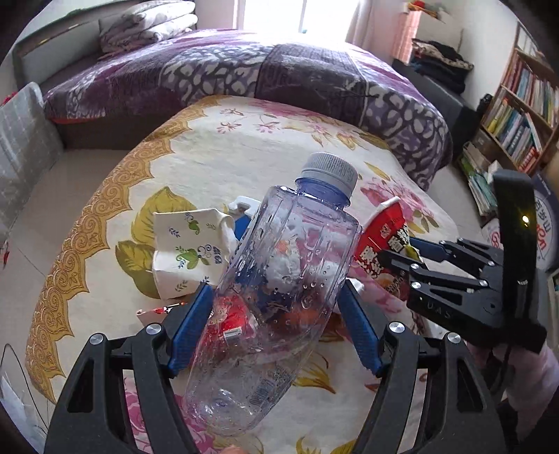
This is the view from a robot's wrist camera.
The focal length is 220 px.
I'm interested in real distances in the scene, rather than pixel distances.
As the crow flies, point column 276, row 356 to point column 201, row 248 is 128 mm.
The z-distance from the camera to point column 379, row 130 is 447 mm.
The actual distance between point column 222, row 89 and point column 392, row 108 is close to 429 mm.
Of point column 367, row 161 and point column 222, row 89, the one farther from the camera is point column 222, row 89.
